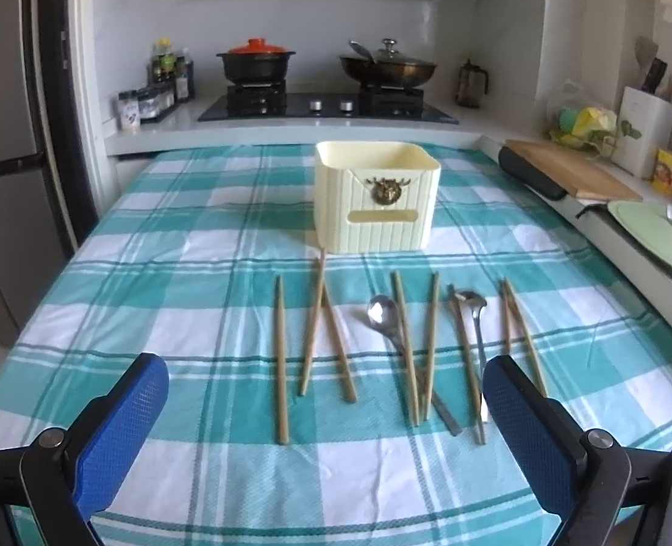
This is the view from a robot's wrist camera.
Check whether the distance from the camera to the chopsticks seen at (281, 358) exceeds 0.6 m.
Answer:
No.
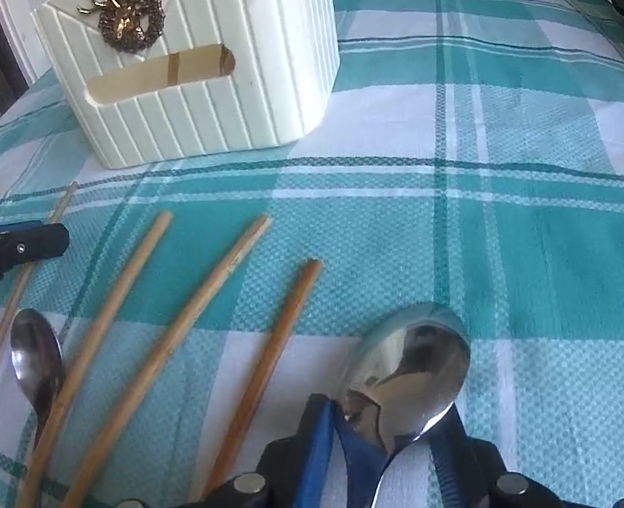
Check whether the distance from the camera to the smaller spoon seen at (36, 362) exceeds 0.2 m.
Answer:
No.
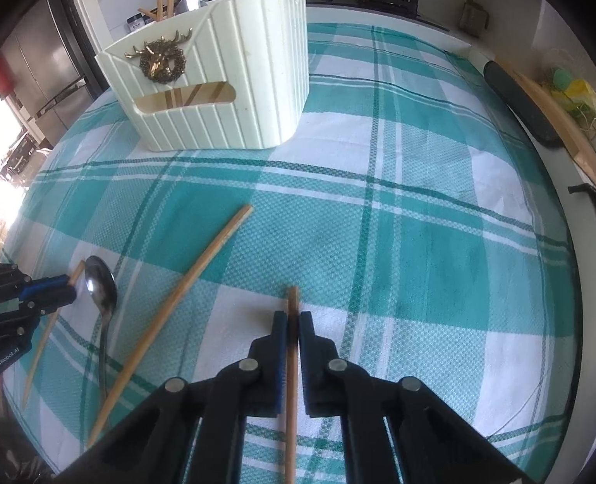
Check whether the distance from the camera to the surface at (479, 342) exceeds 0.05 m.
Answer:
Yes.
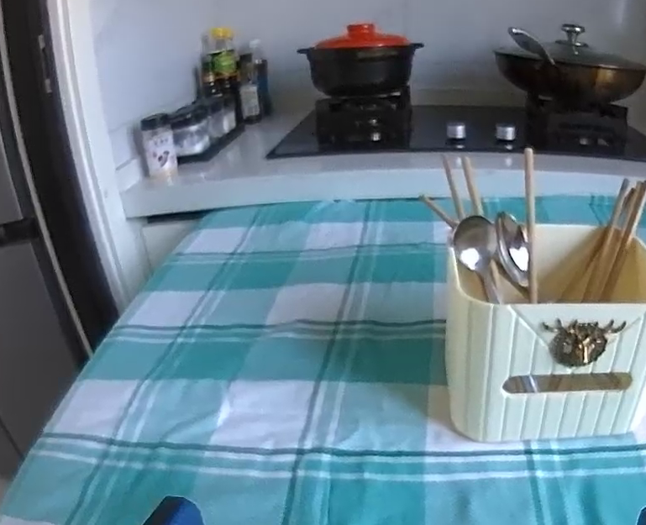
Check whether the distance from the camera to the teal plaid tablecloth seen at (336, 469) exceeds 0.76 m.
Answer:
No.
